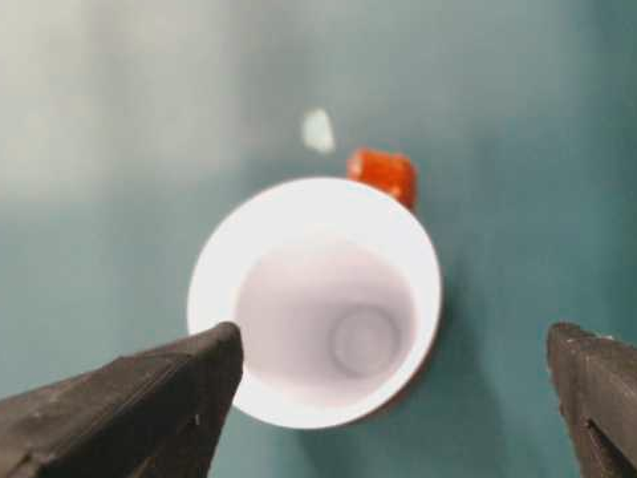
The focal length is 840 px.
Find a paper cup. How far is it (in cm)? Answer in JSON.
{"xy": [317, 302], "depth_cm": 31.8}
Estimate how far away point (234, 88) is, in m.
0.355
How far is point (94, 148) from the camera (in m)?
0.352
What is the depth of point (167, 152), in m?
0.352
